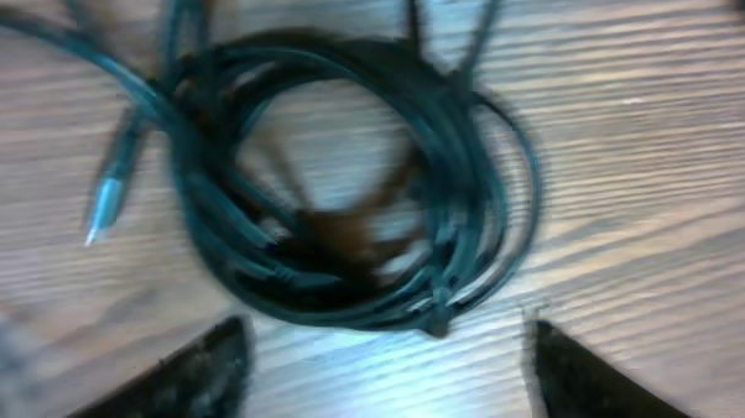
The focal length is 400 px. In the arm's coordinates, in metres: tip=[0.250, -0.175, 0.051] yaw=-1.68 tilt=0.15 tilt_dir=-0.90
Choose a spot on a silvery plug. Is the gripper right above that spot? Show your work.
Silvery plug: at (108, 202)
Where the gripper would land: (375, 228)
Gap right in the image ~ -0.093 m
Gap up in the image ~ 0.014 m
Image right, in the arm's axes = (cos(yaw), sin(yaw)) = (cos(-1.68), sin(-1.68)) = (-0.109, -0.994)
Image up, in the arm's axes = (-sin(yaw), cos(yaw)) = (0.994, -0.109)
Move = gap right * image right + gap up * image up = -0.093 * (-0.109, -0.994) + 0.014 * (0.994, -0.109) = (0.024, 0.091) m
New position = tip + move = (0.250, -0.175) + (0.024, 0.091) = (0.274, -0.084) m
Distance to move = sqrt(0.024**2 + 0.091**2) = 0.094 m
Lined up (within 0.02 m)? 0.094 >= 0.02, so no
